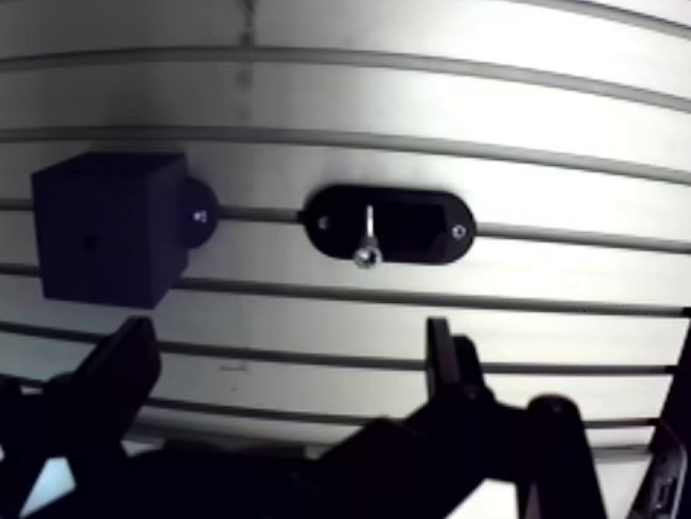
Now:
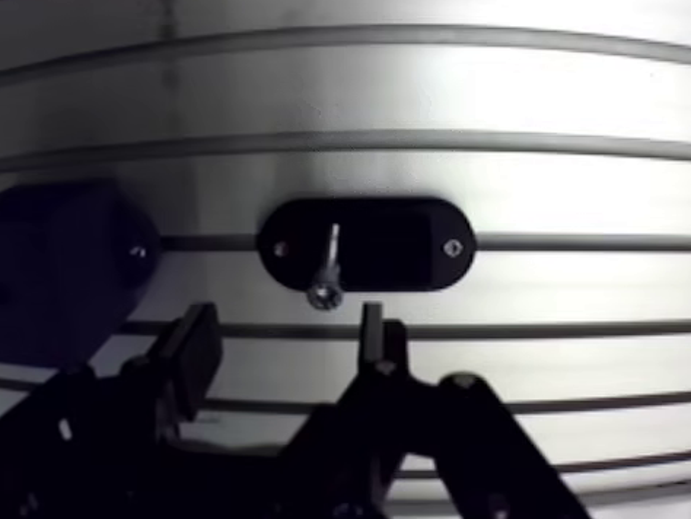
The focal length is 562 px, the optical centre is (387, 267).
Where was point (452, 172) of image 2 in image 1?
[461, 174]
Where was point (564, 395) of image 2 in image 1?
[535, 360]
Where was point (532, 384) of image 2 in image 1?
[510, 348]
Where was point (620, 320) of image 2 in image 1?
[582, 300]
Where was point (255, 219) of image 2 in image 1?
[303, 198]
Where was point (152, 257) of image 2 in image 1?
[212, 223]
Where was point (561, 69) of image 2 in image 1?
[551, 101]
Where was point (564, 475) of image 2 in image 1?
hidden
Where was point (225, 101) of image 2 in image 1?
[289, 101]
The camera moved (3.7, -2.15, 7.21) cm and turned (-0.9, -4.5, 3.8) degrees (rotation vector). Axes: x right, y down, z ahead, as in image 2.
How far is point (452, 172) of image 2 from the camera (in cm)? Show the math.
In image 1: (461, 174)
Lens distortion: small
Corrected for the turn = (461, 174) rotated by (0.9, 4.5, -3.8) degrees = (500, 157)
Shift in x = 500 - 452 = 48 px
Pixels from centre = 500 - 387 = 113 px
Depth = (focal length * move right - pixels from centre * move ahead) / shift = (562 * 3.7 - 113 * 7.21) / 48 = (2079.4 - 814.73) / 48 = 1264.67 / 48 = 26.3 cm
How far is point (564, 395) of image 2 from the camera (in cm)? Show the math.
In image 1: (535, 360)
Lens distortion: too large to triangulate
Estimated depth ~ 30.4 cm
